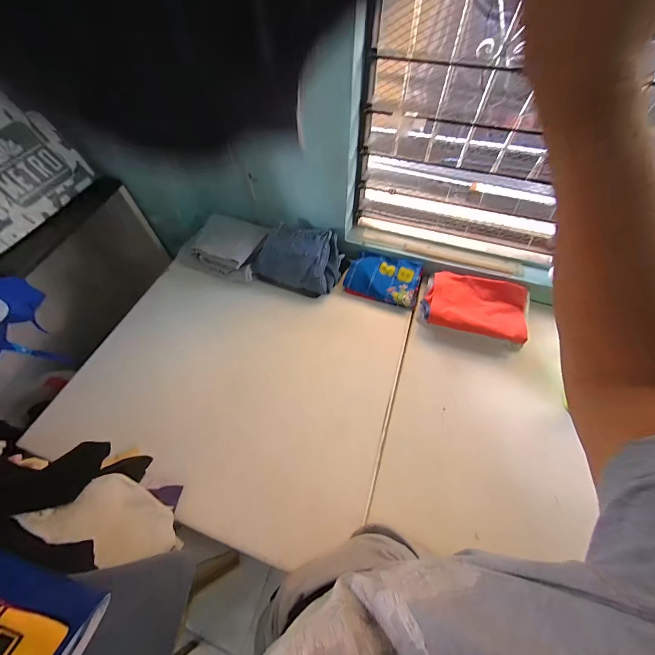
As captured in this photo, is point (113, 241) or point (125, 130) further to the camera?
point (113, 241)

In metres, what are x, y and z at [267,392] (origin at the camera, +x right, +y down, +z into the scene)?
(-0.183, 0.196, 0.860)

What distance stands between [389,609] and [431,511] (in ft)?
1.737

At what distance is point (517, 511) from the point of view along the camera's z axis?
569mm

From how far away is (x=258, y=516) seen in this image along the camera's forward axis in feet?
2.436

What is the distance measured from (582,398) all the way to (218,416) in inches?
30.55

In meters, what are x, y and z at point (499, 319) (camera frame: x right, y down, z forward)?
(0.446, -0.021, 0.737)

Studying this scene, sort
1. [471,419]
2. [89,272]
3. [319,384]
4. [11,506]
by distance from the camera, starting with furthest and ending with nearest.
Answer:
[89,272], [319,384], [471,419], [11,506]

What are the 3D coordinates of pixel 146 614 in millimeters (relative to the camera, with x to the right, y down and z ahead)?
(-299, 474, 469)

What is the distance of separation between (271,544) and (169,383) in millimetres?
489

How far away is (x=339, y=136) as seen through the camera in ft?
2.187

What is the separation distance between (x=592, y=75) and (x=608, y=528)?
0.270 m

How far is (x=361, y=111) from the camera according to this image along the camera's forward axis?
0.643m

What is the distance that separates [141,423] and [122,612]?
0.335 m

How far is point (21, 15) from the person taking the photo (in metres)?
0.574

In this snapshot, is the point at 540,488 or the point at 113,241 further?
the point at 113,241

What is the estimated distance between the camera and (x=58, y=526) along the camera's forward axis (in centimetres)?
39.9

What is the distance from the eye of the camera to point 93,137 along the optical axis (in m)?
0.746

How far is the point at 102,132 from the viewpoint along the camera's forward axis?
2.474 ft

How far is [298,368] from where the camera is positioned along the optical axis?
0.890m

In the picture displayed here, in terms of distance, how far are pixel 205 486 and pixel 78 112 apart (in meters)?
0.985

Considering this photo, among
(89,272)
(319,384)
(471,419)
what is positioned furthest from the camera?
(89,272)

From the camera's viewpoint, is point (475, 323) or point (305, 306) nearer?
point (475, 323)
